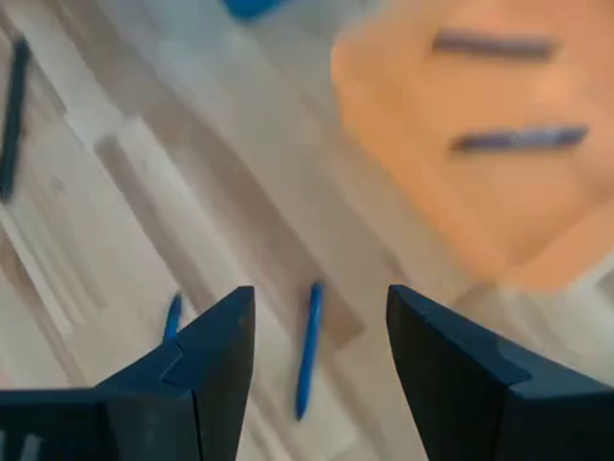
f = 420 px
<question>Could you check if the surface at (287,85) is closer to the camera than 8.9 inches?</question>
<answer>No.</answer>
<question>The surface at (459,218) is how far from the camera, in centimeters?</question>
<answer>29.1 centimeters.</answer>
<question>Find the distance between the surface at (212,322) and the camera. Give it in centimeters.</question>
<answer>8.1 centimeters.</answer>
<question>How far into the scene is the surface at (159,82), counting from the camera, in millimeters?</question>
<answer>325 millimeters.</answer>
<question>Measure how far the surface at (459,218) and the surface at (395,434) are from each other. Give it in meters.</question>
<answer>0.148 meters.</answer>
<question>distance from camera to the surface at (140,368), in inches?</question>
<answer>2.5 inches.</answer>
